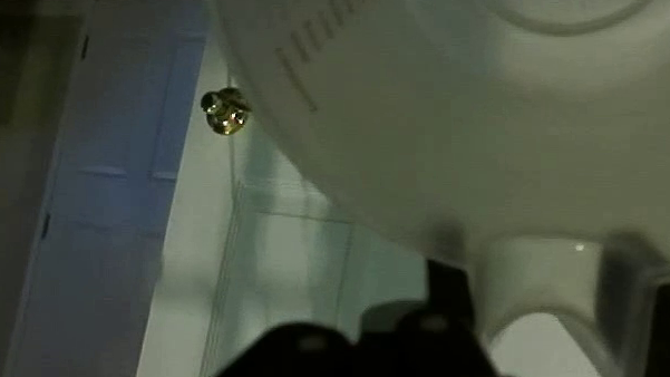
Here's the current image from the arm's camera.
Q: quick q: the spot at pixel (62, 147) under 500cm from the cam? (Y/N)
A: Y.
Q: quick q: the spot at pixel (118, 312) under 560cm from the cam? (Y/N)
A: Y.
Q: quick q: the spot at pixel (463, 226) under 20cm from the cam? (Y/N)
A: Y.
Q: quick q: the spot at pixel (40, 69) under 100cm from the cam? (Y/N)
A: N.
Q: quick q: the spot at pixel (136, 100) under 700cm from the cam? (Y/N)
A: Y.
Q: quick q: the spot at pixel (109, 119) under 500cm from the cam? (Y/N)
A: Y.
